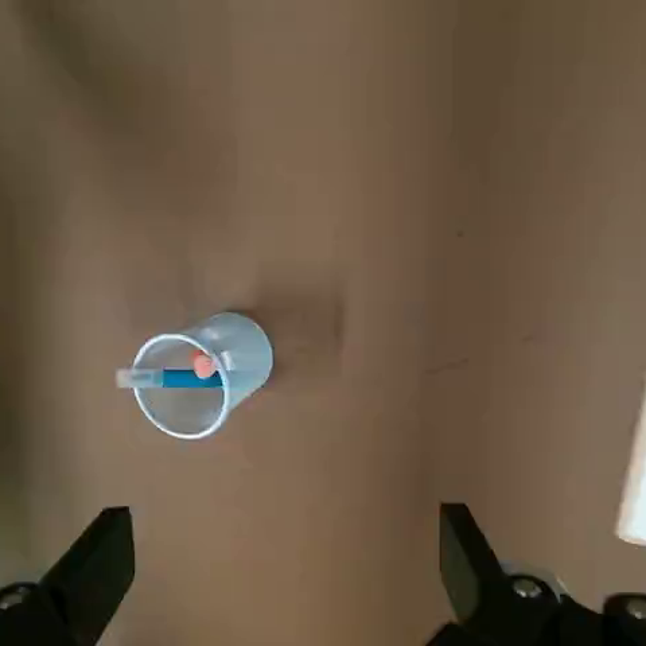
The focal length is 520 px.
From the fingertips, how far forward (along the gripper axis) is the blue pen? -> About 27.2cm
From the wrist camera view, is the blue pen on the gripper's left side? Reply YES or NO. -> YES
